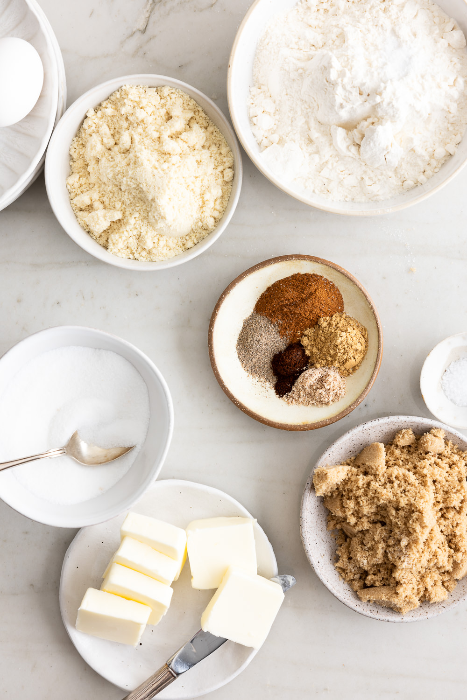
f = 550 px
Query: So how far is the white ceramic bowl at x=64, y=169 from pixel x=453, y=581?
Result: Approximately 14.1 inches.
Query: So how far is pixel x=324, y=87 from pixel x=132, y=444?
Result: Approximately 9.3 inches.
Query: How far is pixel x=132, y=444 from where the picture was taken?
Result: Approximately 13.2 inches.
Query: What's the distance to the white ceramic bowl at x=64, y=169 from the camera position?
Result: Approximately 13.7 inches.
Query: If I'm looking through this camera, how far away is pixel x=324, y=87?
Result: Approximately 12.5 inches.
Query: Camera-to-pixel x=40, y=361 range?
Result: Approximately 13.0 inches.
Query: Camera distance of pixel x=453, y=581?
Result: Approximately 13.8 inches.
